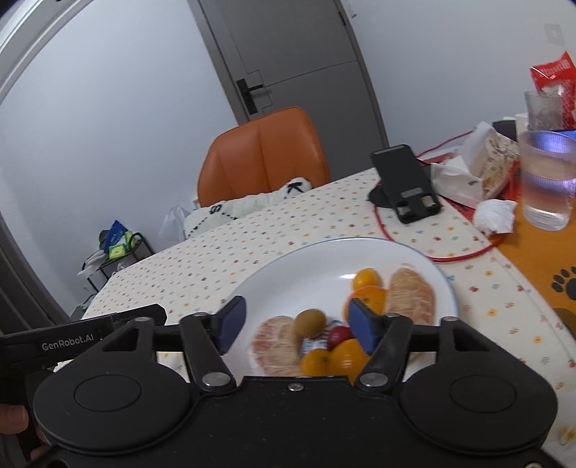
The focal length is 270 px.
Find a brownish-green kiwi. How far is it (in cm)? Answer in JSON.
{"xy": [310, 323], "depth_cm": 21.7}
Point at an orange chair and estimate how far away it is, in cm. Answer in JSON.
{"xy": [263, 155], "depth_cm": 81.3}
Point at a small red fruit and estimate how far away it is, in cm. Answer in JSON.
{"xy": [339, 335], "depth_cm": 19.0}
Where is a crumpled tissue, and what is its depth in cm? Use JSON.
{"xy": [495, 216], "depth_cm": 21.9}
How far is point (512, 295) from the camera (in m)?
0.17
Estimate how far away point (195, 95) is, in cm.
141.7
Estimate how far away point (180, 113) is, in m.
1.46
